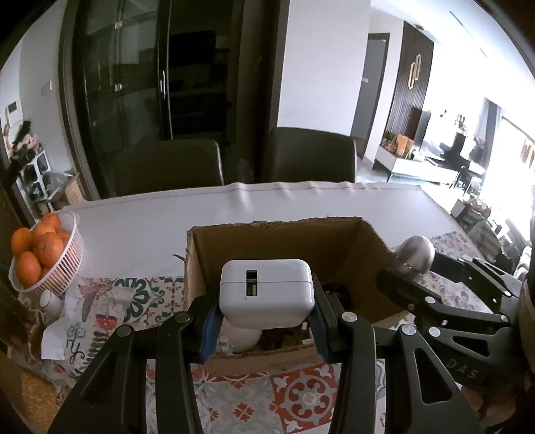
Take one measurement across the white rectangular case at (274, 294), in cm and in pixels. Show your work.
Physical size ≈ 4.3 cm
Endpoints: (219, 295), (313, 294)
Size in the image = sqrt((313 - 219)^2 + (295 - 294)^2) = 94 px
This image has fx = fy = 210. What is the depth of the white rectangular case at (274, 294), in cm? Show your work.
Distance from the camera = focal length * physical size / size in the image = 210 * 4.3 / 94 = 9.6 cm
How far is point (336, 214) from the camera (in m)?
0.513
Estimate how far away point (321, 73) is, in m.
1.037
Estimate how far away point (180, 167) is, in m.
0.560
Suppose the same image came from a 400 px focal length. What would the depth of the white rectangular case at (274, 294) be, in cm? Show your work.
Distance from the camera = focal length * physical size / size in the image = 400 * 4.3 / 94 = 18.3 cm
